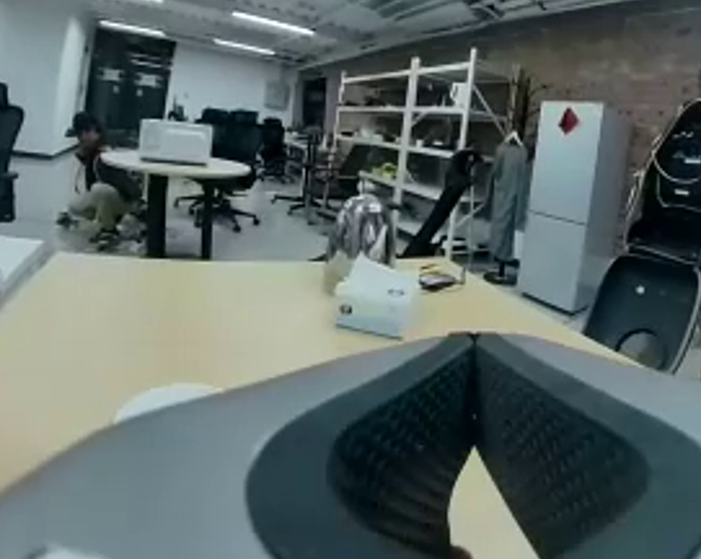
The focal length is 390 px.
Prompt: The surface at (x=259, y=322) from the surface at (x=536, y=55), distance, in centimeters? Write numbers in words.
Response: Three hundred fifty-six centimetres.

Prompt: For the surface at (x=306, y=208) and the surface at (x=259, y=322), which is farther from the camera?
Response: The surface at (x=306, y=208).

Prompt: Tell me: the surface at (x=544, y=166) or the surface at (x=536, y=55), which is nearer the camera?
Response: The surface at (x=544, y=166).

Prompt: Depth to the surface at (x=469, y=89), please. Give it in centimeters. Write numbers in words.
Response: Two hundred ninety-seven centimetres.

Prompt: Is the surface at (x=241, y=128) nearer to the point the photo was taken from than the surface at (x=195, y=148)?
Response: No.

